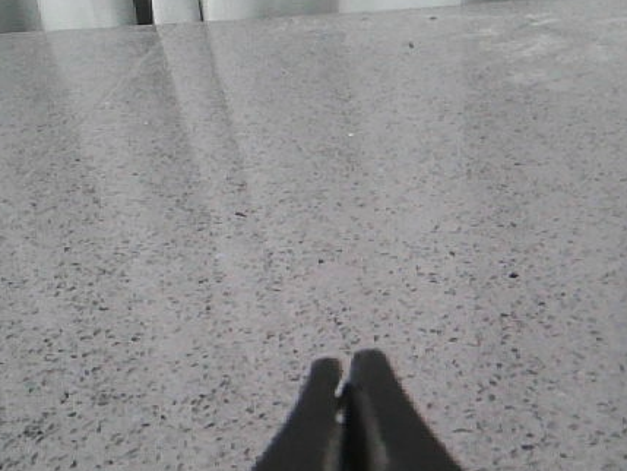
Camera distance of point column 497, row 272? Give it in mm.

269 millimeters

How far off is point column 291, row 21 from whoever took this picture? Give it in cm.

62 centimeters

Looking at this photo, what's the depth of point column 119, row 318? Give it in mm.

269 millimeters

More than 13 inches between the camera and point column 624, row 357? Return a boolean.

false

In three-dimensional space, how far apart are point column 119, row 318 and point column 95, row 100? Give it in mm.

260 millimeters

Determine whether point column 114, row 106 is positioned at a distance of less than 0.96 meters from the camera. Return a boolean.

true

